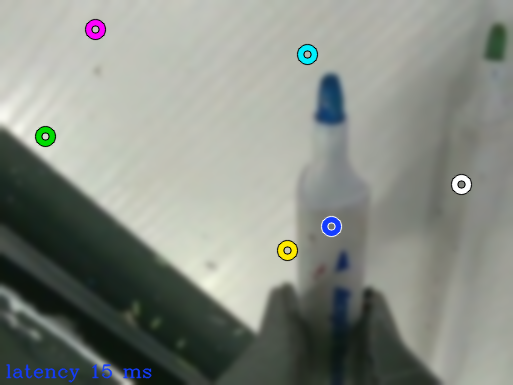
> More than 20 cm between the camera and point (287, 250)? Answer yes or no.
No.
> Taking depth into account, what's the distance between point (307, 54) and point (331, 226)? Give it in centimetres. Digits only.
5.6
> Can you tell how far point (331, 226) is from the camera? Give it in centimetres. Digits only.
10.1
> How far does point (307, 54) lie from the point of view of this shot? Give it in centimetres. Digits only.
14.4
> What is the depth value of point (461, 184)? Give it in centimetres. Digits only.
13.9
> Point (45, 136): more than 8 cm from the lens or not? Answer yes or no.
Yes.
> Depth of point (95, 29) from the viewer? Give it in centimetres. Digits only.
15.5
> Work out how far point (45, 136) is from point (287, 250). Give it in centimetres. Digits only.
7.0
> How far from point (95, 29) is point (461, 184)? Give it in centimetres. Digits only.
9.3
